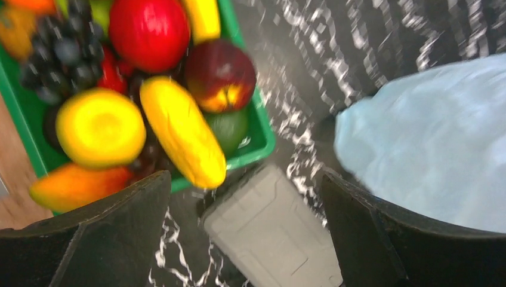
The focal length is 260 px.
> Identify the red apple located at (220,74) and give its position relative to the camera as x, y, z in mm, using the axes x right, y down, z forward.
[-26, -66, 238]
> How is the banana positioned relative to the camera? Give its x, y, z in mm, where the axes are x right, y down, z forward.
[-47, -141, 270]
